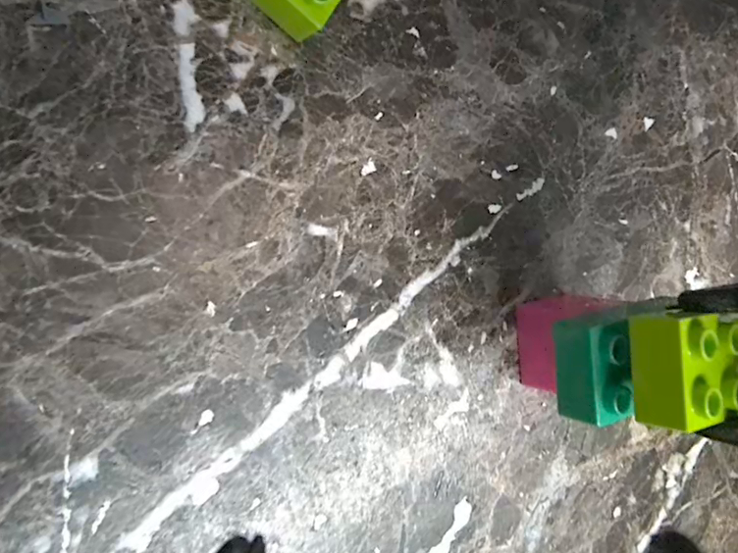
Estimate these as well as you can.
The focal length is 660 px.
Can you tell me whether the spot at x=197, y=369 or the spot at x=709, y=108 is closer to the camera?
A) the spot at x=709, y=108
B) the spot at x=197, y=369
B
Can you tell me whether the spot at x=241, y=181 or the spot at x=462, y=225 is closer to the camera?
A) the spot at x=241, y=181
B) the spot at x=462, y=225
A
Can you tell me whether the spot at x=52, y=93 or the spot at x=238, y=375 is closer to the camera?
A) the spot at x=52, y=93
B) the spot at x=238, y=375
A
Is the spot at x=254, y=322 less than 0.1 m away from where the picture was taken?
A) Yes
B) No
B
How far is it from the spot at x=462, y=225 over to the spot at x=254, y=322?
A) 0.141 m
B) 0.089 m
B
